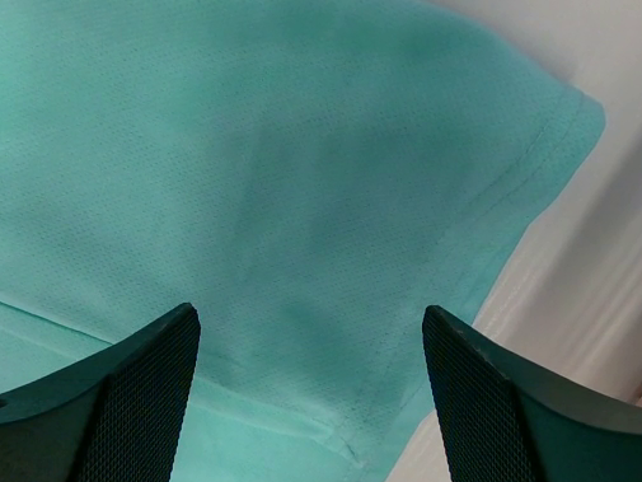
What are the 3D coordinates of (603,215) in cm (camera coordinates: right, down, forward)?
(9.6, -0.9, 17.0)

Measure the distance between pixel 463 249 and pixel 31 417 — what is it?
0.454 ft

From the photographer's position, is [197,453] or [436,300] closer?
[436,300]

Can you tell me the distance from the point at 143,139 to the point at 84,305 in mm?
63

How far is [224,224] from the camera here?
6.48 inches

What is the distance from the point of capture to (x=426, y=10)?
0.477ft

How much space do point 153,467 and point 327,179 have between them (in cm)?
9.6

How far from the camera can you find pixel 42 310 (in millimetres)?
174

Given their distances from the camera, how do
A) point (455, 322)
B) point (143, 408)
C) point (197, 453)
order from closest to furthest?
1. point (143, 408)
2. point (455, 322)
3. point (197, 453)

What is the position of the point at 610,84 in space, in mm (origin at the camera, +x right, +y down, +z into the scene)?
(91, -49, 156)

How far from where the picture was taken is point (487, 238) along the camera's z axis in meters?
0.169

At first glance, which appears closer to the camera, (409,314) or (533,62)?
(533,62)

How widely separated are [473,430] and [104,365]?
0.074m

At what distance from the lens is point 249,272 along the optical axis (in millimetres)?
169

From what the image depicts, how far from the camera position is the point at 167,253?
0.167 m

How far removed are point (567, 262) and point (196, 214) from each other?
13.0 centimetres

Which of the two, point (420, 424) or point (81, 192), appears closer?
point (81, 192)

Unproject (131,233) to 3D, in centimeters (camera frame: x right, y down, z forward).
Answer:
(-6.3, -0.2, 16.5)

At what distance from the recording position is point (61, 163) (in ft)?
0.518

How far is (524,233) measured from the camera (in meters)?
0.171

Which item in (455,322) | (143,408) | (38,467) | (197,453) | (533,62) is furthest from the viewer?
(197,453)

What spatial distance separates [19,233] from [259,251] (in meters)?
0.081

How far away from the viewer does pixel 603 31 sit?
0.151m
